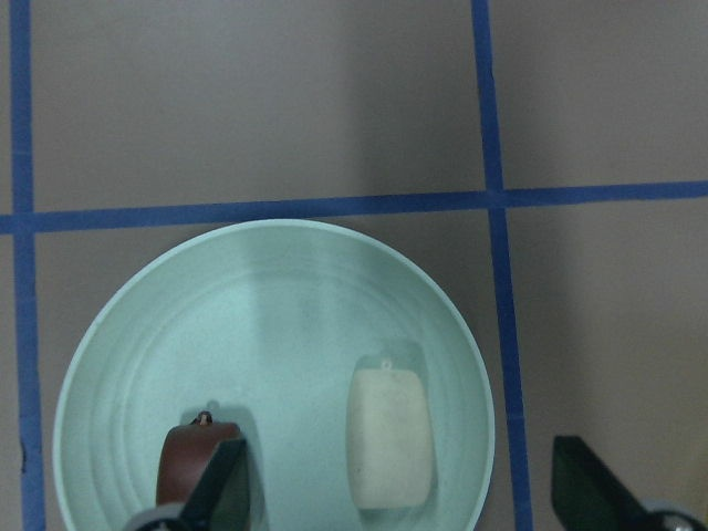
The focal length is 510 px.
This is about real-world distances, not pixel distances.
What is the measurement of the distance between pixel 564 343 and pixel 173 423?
0.684ft

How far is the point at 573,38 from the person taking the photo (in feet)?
0.953

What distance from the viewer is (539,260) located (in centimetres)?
28.1

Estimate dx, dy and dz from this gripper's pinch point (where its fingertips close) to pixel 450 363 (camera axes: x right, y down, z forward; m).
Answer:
(0.035, -0.008, 0.098)

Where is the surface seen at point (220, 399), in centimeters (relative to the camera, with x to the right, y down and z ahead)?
(-6.9, 6.7, 25.4)

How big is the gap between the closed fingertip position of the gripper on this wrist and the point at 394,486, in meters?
0.098

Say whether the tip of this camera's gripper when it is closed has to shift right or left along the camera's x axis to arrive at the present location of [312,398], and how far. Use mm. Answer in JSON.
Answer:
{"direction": "left", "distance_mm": 35}

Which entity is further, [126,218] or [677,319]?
[677,319]

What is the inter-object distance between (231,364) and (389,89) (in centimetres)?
16.7

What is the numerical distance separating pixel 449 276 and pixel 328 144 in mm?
95

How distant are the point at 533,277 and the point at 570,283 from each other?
0.070ft

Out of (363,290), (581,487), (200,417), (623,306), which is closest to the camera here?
(581,487)

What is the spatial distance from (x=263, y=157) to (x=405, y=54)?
0.314ft

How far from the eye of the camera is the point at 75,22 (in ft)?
0.845

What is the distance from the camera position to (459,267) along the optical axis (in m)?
0.275

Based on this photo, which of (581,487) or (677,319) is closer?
(581,487)

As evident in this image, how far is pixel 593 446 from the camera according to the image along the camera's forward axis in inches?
10.98

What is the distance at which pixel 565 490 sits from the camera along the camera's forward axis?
137 millimetres

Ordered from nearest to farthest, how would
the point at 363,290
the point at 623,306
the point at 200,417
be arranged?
the point at 200,417 → the point at 363,290 → the point at 623,306

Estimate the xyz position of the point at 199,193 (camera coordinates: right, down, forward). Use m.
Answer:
(-0.081, -0.036, 0.261)

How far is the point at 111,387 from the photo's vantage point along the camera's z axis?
0.787ft

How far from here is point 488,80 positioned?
28.3 cm

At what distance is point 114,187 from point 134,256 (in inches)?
1.41

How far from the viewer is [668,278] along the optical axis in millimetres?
290

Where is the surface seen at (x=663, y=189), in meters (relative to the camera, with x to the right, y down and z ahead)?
(0.174, -0.043, 0.292)

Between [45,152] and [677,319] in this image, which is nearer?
[45,152]

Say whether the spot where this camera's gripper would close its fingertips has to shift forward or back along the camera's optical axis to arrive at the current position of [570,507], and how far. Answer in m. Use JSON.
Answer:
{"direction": "back", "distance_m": 0.026}
